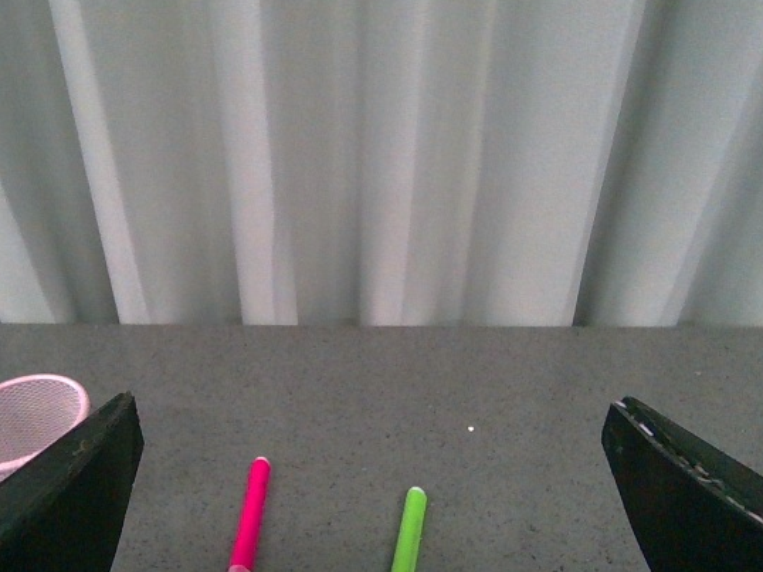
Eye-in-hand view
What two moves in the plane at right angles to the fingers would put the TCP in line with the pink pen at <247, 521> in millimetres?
left by 58, then down by 279
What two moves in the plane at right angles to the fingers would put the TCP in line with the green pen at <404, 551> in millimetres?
right by 52, then down by 279
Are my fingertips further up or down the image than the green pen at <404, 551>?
up
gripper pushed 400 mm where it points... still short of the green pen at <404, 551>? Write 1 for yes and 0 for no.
0
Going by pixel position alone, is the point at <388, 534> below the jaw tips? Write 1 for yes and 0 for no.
1
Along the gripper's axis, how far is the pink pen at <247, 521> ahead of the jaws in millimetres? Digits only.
190
